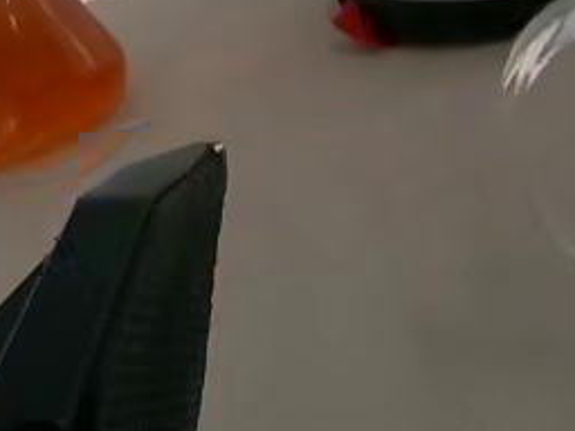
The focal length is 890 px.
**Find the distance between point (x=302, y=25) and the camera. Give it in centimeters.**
43.3 cm

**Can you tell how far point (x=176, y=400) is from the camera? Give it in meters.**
0.081 m

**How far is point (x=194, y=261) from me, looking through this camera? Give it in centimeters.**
8.9 cm

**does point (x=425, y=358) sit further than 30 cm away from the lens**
no

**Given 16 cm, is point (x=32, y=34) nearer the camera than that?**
no

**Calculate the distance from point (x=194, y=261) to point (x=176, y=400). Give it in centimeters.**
1.4 cm

